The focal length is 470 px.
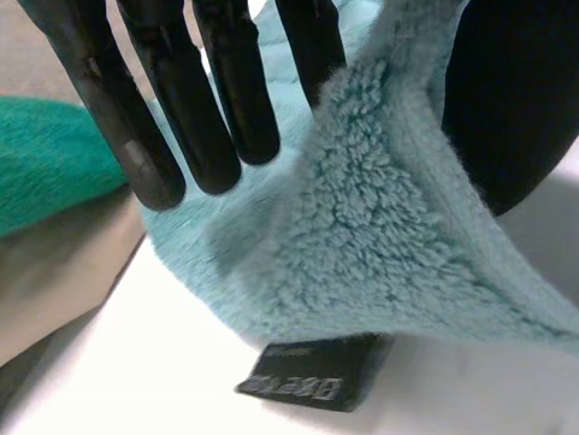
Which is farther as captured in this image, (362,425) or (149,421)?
(149,421)

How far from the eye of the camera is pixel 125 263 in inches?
11.48

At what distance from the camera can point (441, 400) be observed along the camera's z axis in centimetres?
10.9

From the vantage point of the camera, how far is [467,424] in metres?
0.102

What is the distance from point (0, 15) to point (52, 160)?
38.4cm

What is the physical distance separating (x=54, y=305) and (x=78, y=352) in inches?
1.14

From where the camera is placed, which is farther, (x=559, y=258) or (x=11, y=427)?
(x=11, y=427)

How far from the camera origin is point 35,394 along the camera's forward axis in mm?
264

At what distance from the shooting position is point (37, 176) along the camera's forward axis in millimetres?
237

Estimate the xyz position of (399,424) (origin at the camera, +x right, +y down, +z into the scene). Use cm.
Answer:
(2.6, 5.0, 11.2)

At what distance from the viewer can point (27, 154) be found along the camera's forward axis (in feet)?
0.808

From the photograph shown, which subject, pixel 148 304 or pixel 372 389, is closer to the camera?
pixel 372 389

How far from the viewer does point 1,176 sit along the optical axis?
0.719 feet

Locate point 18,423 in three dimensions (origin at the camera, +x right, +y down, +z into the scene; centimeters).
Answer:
(-14.6, 11.1, 25.5)

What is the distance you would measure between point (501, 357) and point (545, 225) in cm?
3.6

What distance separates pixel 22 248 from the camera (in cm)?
25.7

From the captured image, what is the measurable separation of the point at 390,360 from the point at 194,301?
0.109 metres
